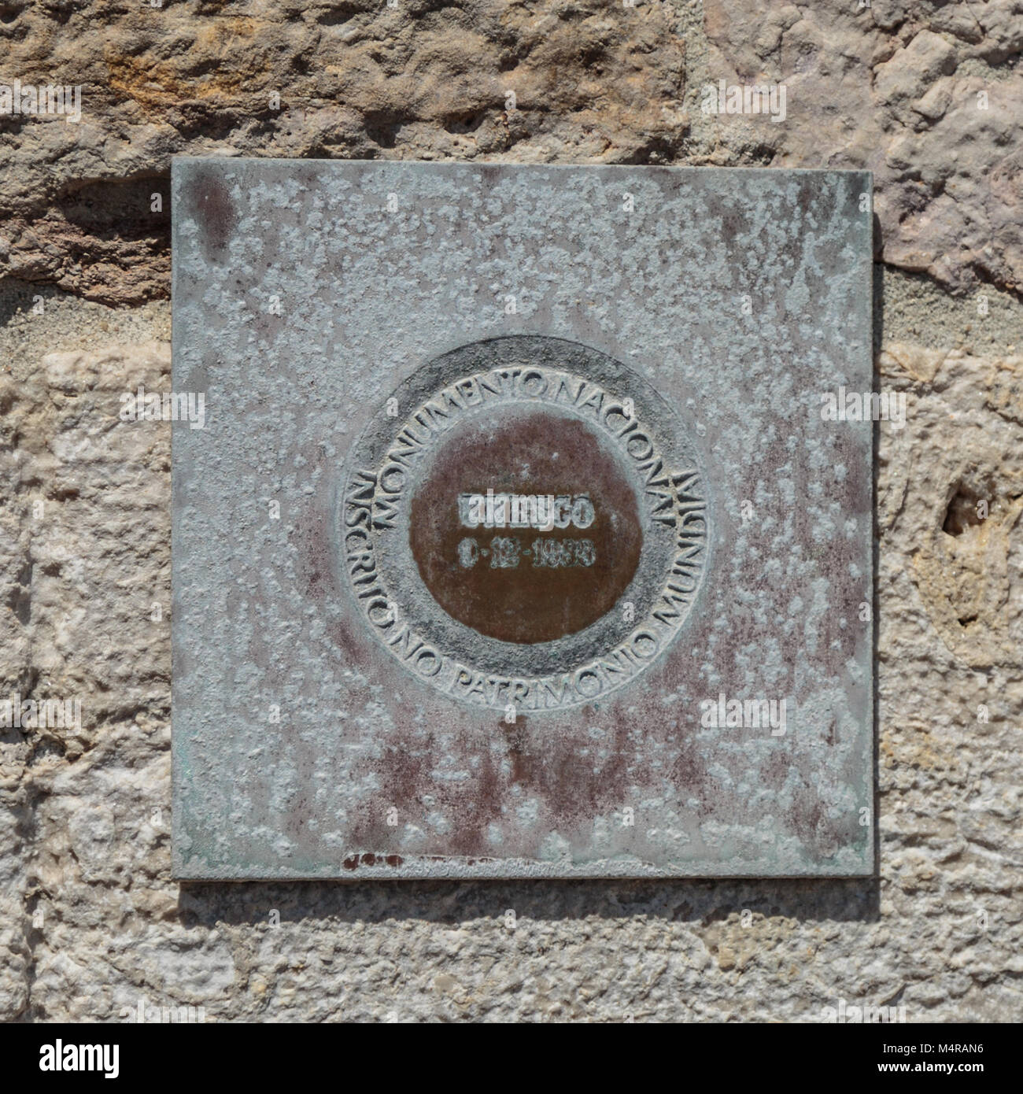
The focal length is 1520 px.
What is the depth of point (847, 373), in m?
1.088
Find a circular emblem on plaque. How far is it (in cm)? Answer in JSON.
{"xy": [524, 523], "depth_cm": 108.3}
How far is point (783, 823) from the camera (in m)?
1.090
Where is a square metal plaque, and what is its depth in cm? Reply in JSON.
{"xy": [523, 519], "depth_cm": 108.3}
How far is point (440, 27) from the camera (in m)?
1.093
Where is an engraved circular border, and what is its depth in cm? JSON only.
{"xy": [407, 466], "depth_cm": 108.3}
